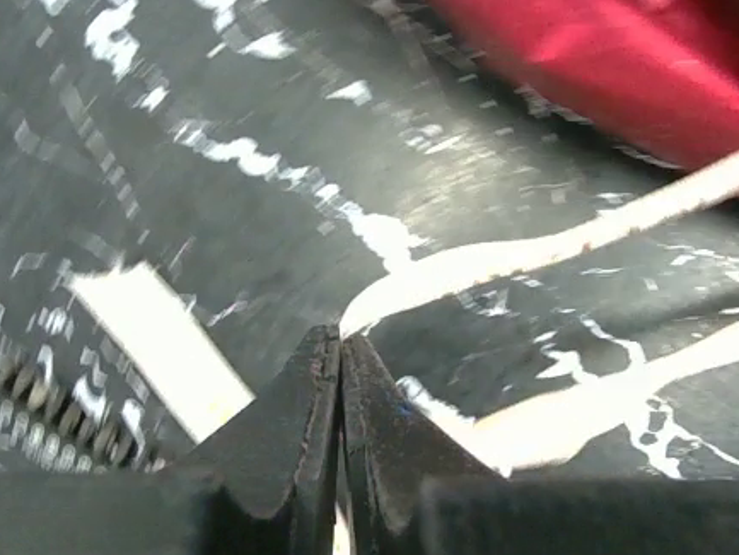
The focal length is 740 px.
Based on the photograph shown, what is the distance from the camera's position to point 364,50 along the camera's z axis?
25.0 centimetres

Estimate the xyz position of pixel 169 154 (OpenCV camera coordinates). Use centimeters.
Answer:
(-7.1, -4.4, 25.9)

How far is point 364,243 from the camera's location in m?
0.252

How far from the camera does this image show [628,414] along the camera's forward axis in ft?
0.799

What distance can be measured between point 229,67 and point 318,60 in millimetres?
32

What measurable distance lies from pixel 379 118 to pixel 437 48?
3.0cm

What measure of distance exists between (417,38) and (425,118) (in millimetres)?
27

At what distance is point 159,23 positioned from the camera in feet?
0.847

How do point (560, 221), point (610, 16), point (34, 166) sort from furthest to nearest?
1. point (34, 166)
2. point (560, 221)
3. point (610, 16)

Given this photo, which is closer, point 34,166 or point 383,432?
point 383,432

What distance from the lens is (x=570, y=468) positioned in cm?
24.6

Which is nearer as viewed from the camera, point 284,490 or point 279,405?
point 284,490

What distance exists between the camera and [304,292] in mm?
255

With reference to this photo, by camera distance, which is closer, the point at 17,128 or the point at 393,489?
the point at 393,489

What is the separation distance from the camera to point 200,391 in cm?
26.0

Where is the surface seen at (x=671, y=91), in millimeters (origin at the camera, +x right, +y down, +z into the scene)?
(70, -43, 172)

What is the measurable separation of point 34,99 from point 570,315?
20.5 centimetres

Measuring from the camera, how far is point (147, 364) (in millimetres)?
262

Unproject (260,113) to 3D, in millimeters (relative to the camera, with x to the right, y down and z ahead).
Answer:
(-38, -57, 255)

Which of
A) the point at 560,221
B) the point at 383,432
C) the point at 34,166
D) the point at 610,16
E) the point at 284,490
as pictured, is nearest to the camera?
the point at 284,490

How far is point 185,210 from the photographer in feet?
0.849

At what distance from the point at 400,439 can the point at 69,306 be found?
20.9 cm

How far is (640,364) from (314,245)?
0.376 ft
